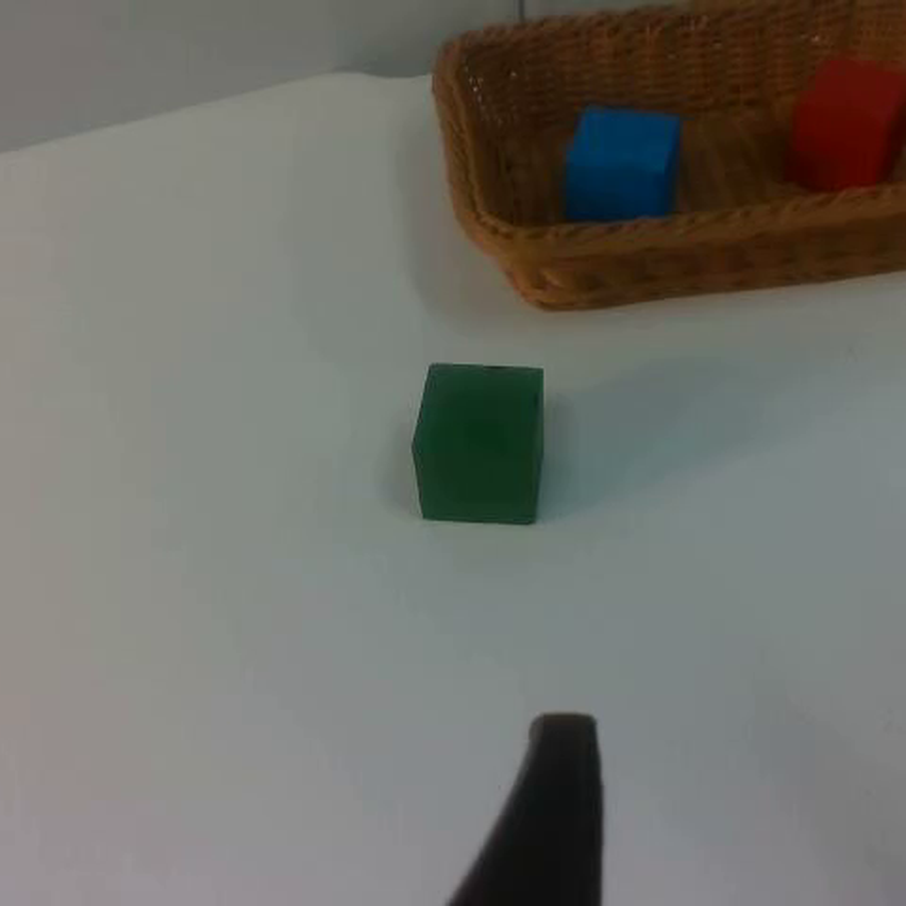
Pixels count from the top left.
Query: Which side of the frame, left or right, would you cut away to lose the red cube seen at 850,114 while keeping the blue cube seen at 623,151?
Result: right
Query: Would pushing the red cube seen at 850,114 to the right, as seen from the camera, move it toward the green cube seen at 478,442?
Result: no
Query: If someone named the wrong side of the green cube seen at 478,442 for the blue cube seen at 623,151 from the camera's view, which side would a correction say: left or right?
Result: right
